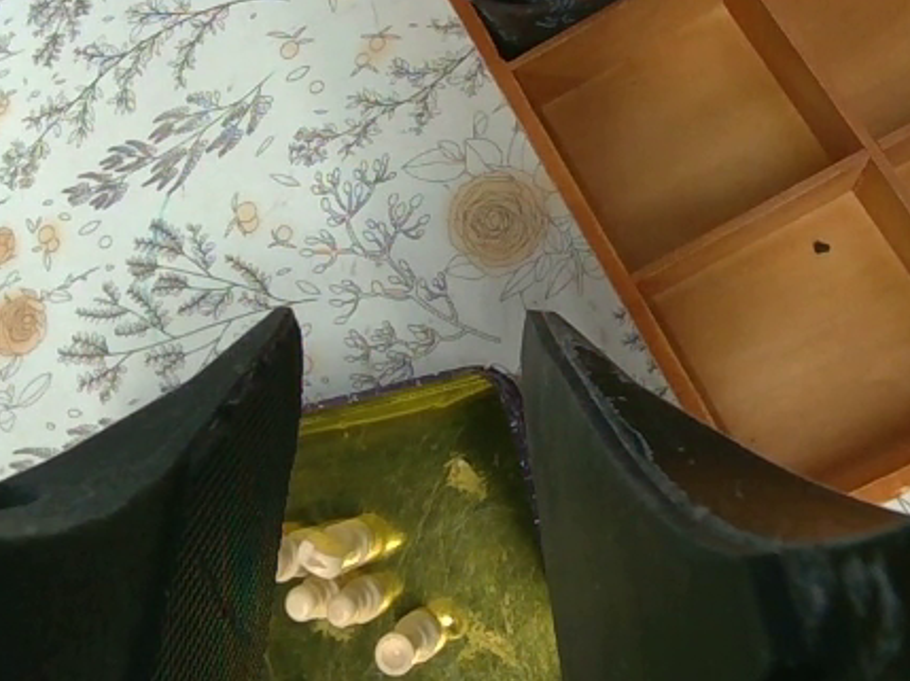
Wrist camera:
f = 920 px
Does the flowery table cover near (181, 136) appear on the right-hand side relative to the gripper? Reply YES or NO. NO
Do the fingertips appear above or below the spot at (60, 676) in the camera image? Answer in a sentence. In the camera image, the fingertips are above the spot at (60, 676).
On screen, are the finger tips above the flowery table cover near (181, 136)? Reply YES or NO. NO.
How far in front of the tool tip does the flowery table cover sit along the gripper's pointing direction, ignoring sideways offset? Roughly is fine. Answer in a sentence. Projected onto the approach axis, the distance from the fingertips to the flowery table cover comes to 207 mm.
